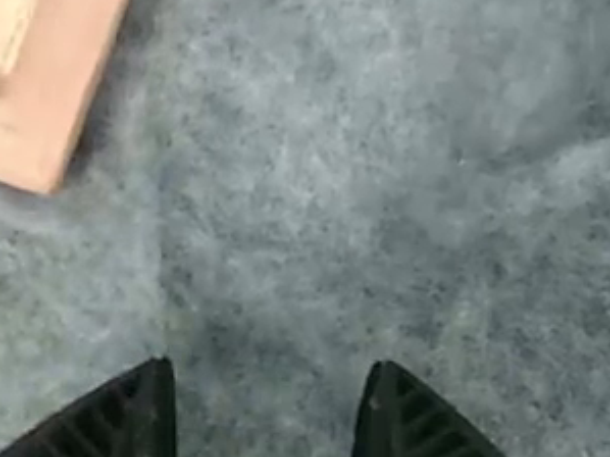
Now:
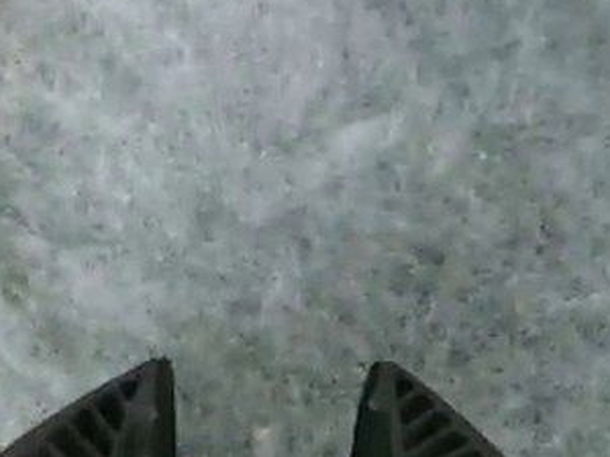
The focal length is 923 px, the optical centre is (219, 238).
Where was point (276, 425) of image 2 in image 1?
out of view
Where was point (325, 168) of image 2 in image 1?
[533, 185]
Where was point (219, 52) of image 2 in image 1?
[431, 39]
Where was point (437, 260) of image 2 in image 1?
out of view
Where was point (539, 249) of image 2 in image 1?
out of view
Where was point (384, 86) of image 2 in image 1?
out of view
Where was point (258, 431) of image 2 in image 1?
out of view
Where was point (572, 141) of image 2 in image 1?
out of view
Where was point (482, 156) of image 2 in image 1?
out of view
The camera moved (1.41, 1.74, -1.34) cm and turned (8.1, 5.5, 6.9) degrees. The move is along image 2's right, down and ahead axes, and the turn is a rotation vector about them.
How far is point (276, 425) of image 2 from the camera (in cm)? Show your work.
In image 1: out of view, so can't triangulate
Estimated depth ≈ 13.8 cm
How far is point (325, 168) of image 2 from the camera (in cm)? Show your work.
In image 1: (533, 185)
Lens distortion: small
Corrected for the turn = (533, 185) rotated by (-8.1, -5.5, -6.9) degrees = (436, 284)
Shift in y = 284 − 168 = 116 px
Pixels from centre = 284 − 238 = 46 px
Depth = (focal length × move down − pixels from centre × move ahead) / shift = (923 × 1.74 − 46 × (-1.34)) / 116 = (1606.02 − (-61.64)) / 116 = 1667.66 / 116 = 14.4 cm
